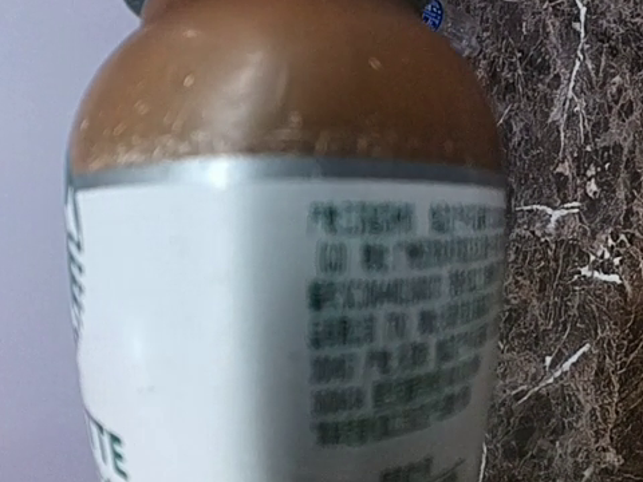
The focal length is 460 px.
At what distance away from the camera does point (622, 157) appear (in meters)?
0.305

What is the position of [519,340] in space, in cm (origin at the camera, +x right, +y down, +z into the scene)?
(17.4, 8.6, 37.2)

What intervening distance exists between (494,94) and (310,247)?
46.0 cm

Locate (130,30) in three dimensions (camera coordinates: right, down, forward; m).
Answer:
(-0.259, -0.292, 0.550)

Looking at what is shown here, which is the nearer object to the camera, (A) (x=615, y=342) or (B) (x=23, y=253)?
(A) (x=615, y=342)

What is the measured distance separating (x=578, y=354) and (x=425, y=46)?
339 mm

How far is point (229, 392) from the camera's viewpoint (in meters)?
0.048

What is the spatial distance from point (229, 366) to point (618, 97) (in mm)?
386

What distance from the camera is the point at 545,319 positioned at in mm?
351

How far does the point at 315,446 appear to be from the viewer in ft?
0.164

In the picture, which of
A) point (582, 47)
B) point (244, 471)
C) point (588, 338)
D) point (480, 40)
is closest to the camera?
point (244, 471)

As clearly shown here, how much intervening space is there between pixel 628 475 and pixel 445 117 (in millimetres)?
336

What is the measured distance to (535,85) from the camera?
39.3cm

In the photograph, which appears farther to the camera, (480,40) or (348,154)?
(480,40)

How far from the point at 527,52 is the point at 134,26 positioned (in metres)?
0.499

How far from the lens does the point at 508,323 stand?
38.7cm

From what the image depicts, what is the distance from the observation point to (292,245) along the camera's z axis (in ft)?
0.157

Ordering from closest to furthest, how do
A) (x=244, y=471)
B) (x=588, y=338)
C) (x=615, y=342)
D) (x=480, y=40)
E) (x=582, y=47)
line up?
1. (x=244, y=471)
2. (x=615, y=342)
3. (x=588, y=338)
4. (x=582, y=47)
5. (x=480, y=40)

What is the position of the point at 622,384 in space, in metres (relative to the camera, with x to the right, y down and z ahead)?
(0.220, 0.103, 0.275)

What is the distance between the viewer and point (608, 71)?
31.9 cm

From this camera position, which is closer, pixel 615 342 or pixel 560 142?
pixel 615 342

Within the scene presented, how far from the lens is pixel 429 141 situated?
5.4cm

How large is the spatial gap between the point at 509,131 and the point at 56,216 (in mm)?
528
